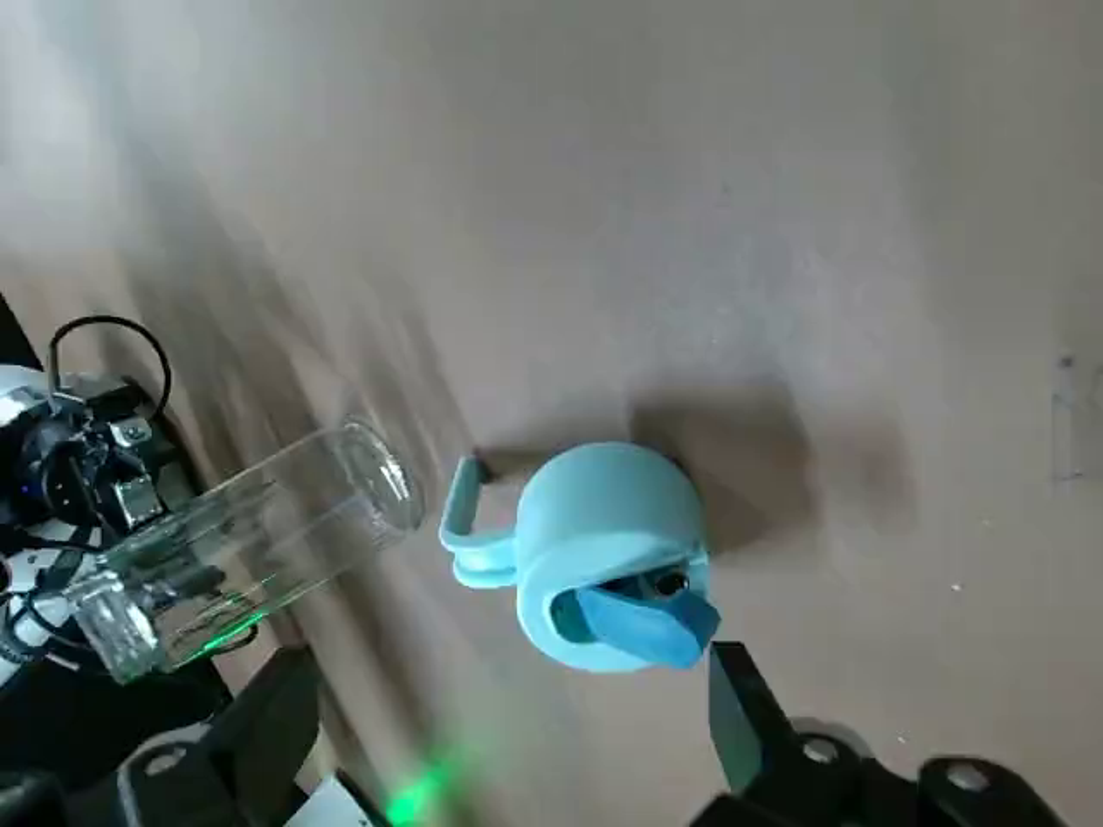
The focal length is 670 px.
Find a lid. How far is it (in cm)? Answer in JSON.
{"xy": [607, 557], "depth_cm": 19.1}
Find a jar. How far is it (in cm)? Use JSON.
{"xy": [259, 534], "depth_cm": 32.8}
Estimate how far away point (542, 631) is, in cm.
20.8
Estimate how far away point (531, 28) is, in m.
0.198
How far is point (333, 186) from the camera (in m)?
0.305
